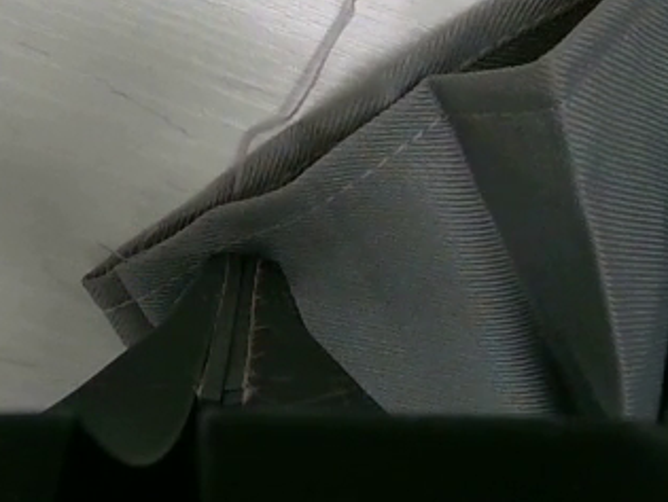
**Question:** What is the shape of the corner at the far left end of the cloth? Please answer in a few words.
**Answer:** Angular and pointed

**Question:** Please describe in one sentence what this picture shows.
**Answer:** The picture shows a close view of grey, finely ridged fabric with stitched hems, lying folded on a pale surface, with dark gripper parts at the lower edge.

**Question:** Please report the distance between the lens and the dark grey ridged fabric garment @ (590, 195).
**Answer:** That's 13.5 centimeters.

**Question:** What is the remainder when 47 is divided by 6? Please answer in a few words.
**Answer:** The remainder is 5

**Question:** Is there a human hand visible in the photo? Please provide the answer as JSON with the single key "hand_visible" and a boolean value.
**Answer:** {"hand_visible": false}

